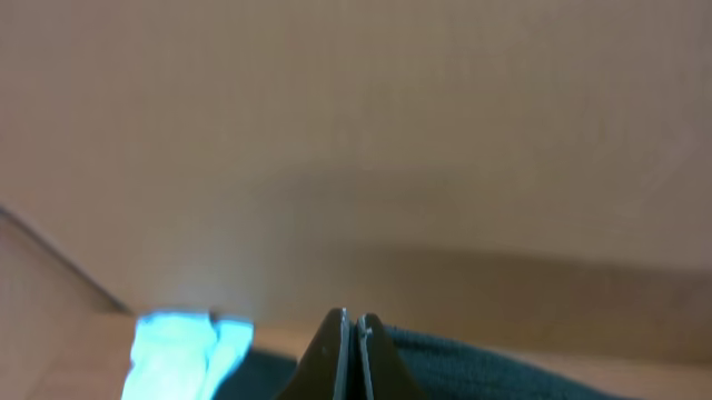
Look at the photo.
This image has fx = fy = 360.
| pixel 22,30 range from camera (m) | 0.267 |
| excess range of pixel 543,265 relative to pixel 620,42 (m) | 0.182 |
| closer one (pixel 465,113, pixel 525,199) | pixel 465,113 |
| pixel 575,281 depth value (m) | 0.425 |
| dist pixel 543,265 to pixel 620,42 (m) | 0.255 |
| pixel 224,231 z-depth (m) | 0.430 |
